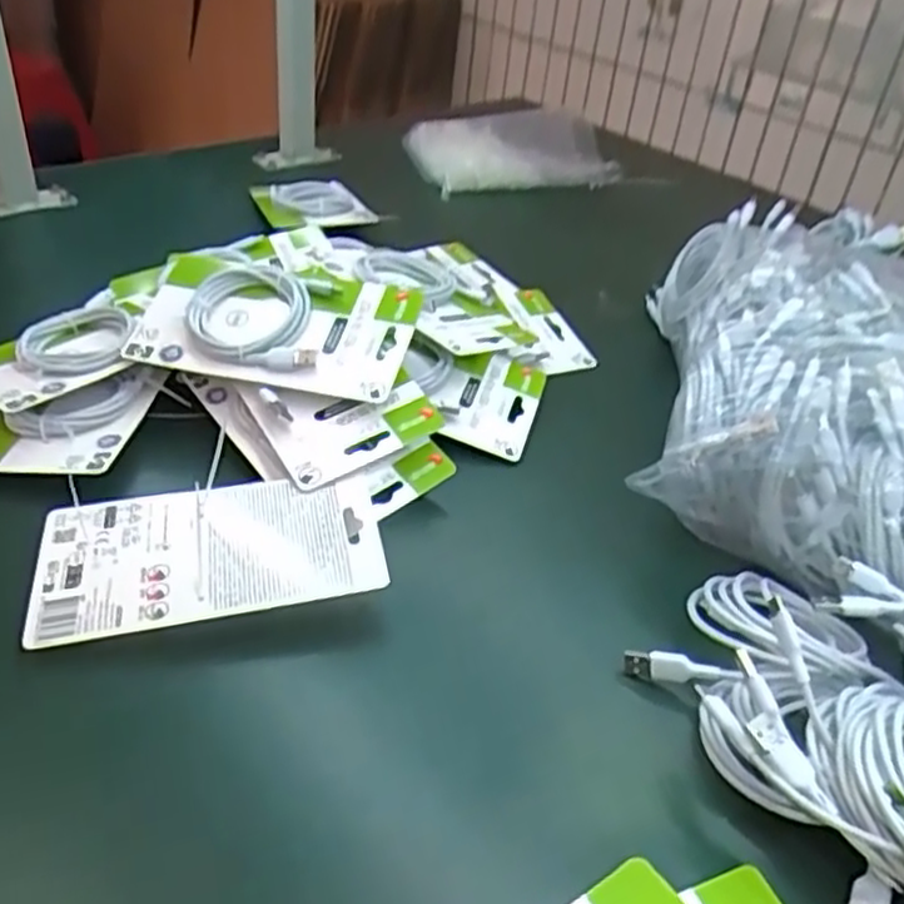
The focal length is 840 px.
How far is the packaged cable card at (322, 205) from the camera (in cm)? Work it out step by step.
Edge pixels: (249, 188), (380, 219)
True span ≈ 13.3 cm
Apparent span = √((380 − 249)² + (219 − 188)²) = 135 px
Depth = focal length × true span ÷ apparent span = 840 × 13.3 ÷ 135 = 82.8 cm
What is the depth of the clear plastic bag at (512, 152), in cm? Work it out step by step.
Edge pixels: (409, 158), (597, 144)
True span ≈ 20.8 cm
Apparent span = √((597 − 409)² + (158 − 144)²) = 189 px
Depth = focal length × true span ÷ apparent span = 840 × 20.8 ÷ 189 = 92.4 cm
